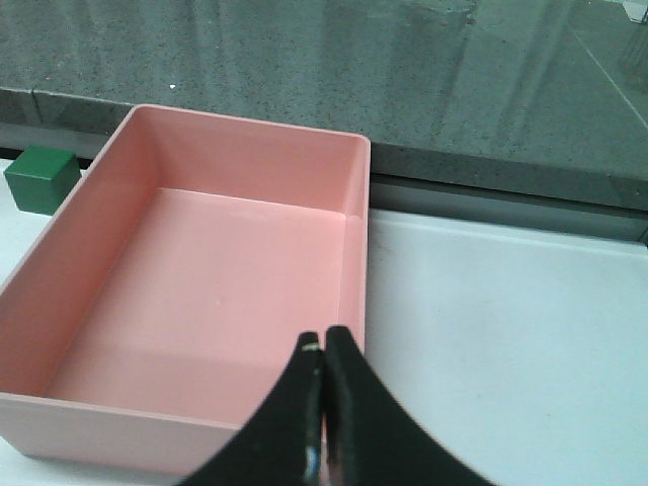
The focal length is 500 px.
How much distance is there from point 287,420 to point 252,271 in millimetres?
413

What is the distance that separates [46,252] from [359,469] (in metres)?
0.362

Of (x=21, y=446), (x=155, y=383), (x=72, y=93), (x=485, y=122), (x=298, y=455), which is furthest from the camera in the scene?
(x=485, y=122)

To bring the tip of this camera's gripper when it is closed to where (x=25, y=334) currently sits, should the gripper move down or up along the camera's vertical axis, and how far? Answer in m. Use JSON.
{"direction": "down", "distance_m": 0.039}

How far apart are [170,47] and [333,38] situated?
8.87 inches

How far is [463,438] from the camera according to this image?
39.3 cm

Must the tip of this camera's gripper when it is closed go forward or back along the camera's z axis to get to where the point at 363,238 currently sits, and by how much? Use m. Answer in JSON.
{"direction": "forward", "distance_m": 0.281}

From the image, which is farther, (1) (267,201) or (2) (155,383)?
(1) (267,201)

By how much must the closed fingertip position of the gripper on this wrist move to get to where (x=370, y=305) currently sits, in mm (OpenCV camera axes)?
(45, 40, 365)

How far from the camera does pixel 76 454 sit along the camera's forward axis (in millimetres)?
331

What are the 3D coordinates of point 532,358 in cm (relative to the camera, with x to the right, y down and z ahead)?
(19.3, 11.6, 45.8)

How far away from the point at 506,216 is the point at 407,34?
13.16 inches

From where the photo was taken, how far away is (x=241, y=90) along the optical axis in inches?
22.35

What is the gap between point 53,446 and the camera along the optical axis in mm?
325

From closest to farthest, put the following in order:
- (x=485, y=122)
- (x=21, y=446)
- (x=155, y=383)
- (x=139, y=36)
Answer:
(x=21, y=446) < (x=155, y=383) < (x=485, y=122) < (x=139, y=36)

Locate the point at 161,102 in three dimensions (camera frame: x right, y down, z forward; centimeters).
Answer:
(-16.7, -13.5, 52.6)

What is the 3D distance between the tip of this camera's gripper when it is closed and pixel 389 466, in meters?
0.053

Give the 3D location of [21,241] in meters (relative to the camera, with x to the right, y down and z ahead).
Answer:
(-0.293, 0.010, 0.492)

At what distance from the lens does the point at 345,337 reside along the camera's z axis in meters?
0.108

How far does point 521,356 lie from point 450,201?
0.194 meters

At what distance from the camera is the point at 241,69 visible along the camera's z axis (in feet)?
1.987

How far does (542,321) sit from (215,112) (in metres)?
0.393

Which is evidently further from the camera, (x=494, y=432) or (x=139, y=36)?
(x=139, y=36)

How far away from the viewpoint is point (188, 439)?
0.291 m

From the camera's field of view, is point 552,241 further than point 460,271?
Yes

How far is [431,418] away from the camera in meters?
0.403

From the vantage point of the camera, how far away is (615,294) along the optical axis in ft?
1.749
